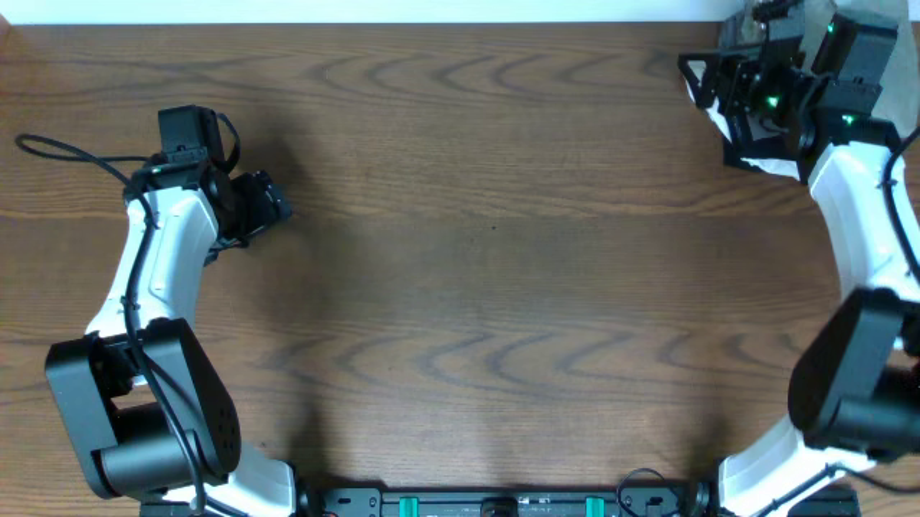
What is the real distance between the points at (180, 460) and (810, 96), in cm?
65.7
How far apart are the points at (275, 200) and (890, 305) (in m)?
0.643
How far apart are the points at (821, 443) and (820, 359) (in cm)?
6.4
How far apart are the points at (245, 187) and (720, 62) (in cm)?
56.0
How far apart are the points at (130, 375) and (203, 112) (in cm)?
32.3
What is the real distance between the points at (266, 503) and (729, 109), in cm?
63.5
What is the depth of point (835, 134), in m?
0.578
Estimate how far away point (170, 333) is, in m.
0.438
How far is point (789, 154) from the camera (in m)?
0.619
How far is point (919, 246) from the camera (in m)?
0.494
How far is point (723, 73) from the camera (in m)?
0.721
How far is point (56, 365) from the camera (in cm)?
43.1
